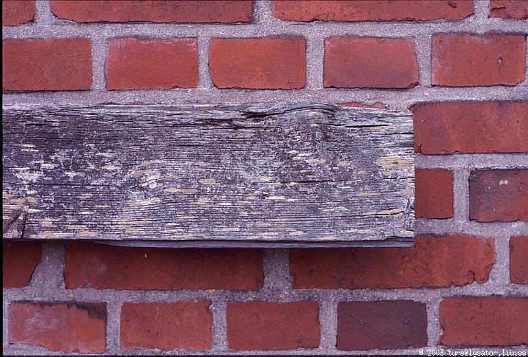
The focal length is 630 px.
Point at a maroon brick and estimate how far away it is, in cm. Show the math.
Pixel: (395, 264)
Endpoints: (291, 271), (494, 258)
Size in the image = √((494 − 291)² + (271 − 258)²) = 203 px
Physical size ≈ 24.8 cm
Depth = focal length × physical size ÷ size in the image = 630 × 24.8 ÷ 203 = 77.0 cm
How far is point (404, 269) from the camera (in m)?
0.764
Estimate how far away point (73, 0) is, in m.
0.746
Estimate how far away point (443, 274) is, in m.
0.762
